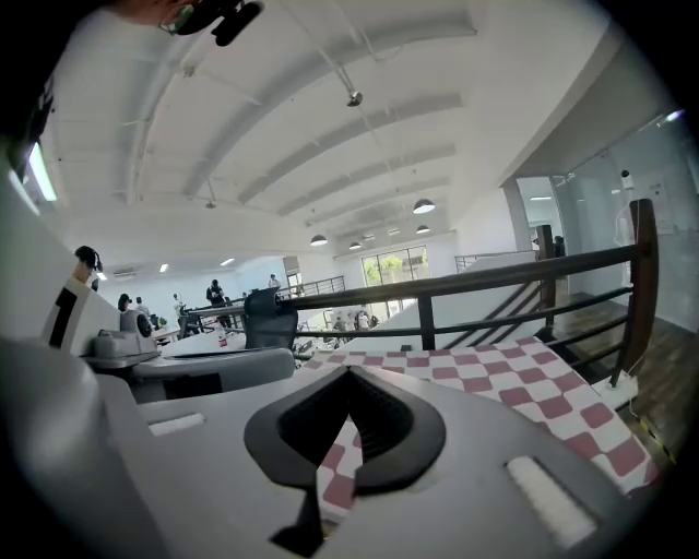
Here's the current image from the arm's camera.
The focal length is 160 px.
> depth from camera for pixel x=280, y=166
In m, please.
about 2.972 m
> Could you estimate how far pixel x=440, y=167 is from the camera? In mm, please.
about 3386 mm
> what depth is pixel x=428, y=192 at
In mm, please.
about 4280 mm
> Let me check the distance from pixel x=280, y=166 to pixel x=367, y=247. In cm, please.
about 383.1 cm
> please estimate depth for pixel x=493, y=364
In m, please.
about 0.407 m
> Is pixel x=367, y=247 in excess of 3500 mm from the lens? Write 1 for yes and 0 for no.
1
